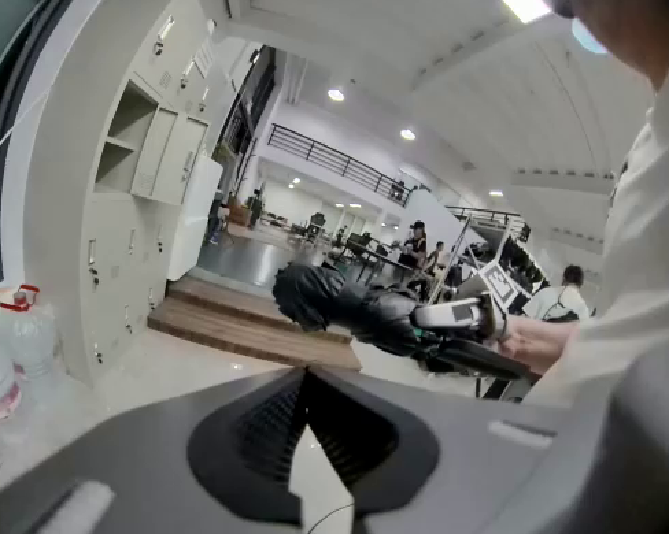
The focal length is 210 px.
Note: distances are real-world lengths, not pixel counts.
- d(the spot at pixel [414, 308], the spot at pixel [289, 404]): 19.9 cm
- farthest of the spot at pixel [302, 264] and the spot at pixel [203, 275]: the spot at pixel [203, 275]
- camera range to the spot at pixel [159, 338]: 106.6 cm
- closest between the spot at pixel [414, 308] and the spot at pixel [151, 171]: the spot at pixel [414, 308]
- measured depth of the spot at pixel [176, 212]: 113.3 cm
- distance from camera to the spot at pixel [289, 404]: 8.6 cm
